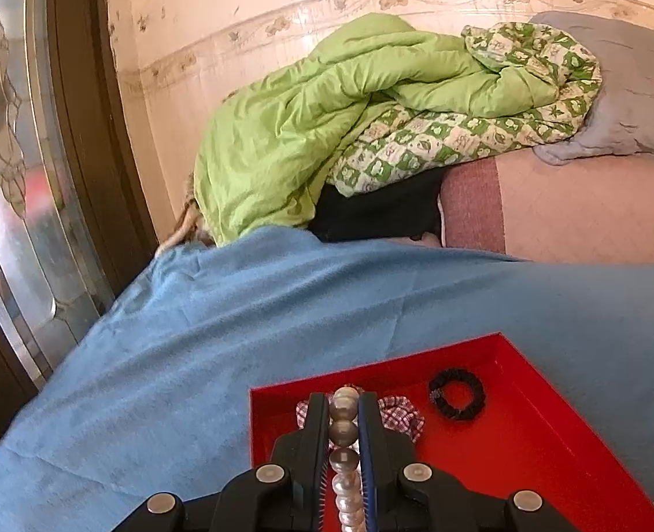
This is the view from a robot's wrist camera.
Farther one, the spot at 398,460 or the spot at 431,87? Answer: the spot at 431,87
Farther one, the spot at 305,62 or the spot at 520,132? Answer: the spot at 305,62
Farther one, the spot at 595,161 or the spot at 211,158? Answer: the spot at 211,158
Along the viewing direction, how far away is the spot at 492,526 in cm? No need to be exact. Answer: 6 cm
